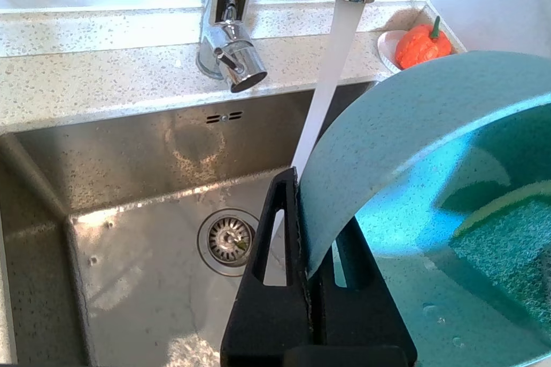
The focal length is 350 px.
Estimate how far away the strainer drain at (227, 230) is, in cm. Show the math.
Actual size: about 10.4 cm
Opposite edges: (216, 270), (233, 209)
Apparent size = sqrt((233 - 216)^2 + (270 - 209)^2) = 63 px
Distance from the camera = focal length * actual size / apparent size = 350 * 10.4 / 63 = 57.8 cm
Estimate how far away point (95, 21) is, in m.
0.376
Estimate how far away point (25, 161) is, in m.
0.372
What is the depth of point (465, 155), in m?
0.148
